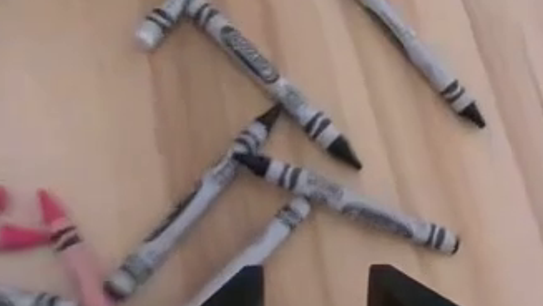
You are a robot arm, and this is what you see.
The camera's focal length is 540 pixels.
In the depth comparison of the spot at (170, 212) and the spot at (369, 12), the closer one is the spot at (170, 212).
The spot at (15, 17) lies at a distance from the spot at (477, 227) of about 19 centimeters.
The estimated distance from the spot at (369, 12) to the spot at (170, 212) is 12 centimeters.
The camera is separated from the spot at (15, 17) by 20 centimeters.
